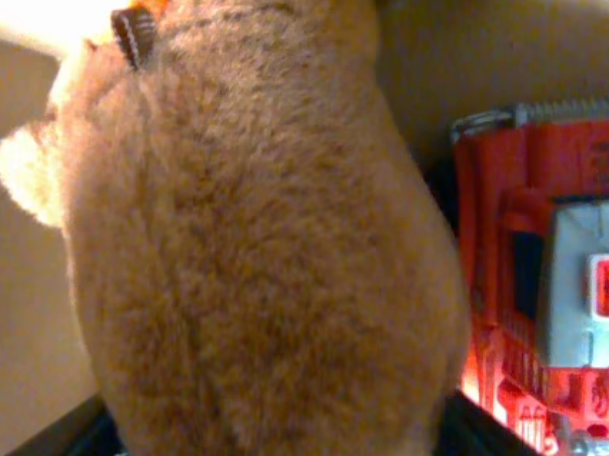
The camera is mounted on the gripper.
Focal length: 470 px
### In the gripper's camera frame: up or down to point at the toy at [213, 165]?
up

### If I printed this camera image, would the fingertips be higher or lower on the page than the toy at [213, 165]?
lower

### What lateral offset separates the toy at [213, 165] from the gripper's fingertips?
left 0.011 m

